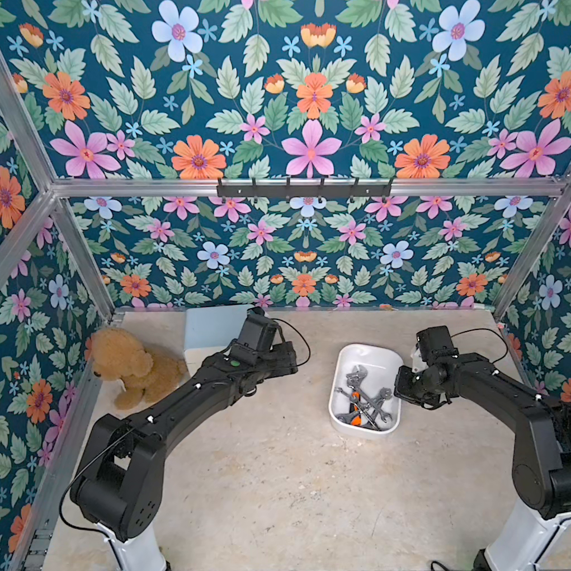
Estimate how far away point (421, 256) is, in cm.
113.5
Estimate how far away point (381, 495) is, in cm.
88.1
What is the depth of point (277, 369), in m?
0.82
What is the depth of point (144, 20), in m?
0.72
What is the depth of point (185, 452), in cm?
94.3
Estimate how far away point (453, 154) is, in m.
0.91
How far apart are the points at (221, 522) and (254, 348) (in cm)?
40.0
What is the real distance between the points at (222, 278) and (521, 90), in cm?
80.6
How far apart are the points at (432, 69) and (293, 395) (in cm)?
74.9
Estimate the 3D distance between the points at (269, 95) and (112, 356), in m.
0.63
